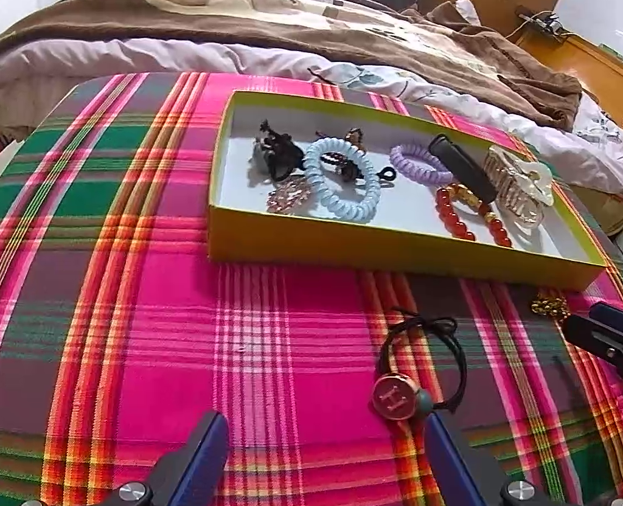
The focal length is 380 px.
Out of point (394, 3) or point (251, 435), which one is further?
point (394, 3)

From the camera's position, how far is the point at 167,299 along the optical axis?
0.533ft

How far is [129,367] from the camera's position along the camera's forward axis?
135 millimetres

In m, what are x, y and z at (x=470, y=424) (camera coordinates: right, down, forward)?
(0.074, 0.077, 0.148)

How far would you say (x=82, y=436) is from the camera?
0.11m

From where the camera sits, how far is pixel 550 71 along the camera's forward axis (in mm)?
1187

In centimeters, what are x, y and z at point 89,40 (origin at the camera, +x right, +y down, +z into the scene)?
(-40.6, -41.5, 52.2)

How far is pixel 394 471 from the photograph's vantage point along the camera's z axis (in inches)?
5.00

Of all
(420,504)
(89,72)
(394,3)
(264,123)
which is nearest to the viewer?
(420,504)

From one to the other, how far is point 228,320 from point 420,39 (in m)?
1.35

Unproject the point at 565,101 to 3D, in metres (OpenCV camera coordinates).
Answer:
(0.873, -0.586, 1.025)

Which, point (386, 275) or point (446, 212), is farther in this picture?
point (446, 212)

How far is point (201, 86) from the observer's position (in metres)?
0.34

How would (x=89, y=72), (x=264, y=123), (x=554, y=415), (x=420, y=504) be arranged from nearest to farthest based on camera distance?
1. (x=420, y=504)
2. (x=554, y=415)
3. (x=264, y=123)
4. (x=89, y=72)

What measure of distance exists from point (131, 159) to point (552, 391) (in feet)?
1.00

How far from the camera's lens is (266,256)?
0.18m

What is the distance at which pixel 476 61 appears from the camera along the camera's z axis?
4.216 feet

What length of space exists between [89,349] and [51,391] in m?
0.03

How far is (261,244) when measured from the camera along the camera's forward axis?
7.01 inches

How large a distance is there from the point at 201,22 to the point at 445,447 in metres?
0.88

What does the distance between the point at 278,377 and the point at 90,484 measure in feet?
0.29

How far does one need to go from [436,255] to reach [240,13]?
0.93 metres

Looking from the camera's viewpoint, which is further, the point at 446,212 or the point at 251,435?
the point at 446,212
